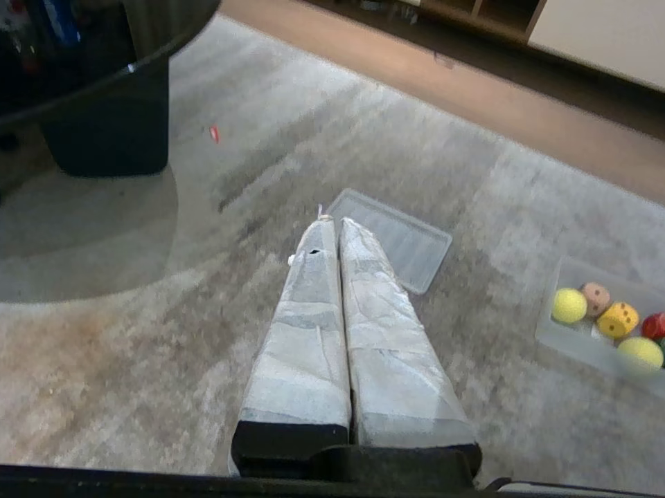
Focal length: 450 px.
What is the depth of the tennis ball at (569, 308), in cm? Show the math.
True span ~ 6.7 cm
Opposite edges: (567, 323), (573, 288)
Span in the image = sqrt((573 - 567)**2 + (323 - 288)**2) = 36 px
Depth = focal length * true span / span in the image = 450 * 6.7 / 36 = 83.8 cm
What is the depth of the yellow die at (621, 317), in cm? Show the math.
True span ~ 6.9 cm
Opposite edges: (605, 334), (632, 307)
Span in the image = sqrt((632 - 605)**2 + (334 - 307)**2) = 38 px
Depth = focal length * true span / span in the image = 450 * 6.9 / 38 = 81.7 cm
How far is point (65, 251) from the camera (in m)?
0.891
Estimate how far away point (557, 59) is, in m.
1.487
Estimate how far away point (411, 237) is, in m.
0.964
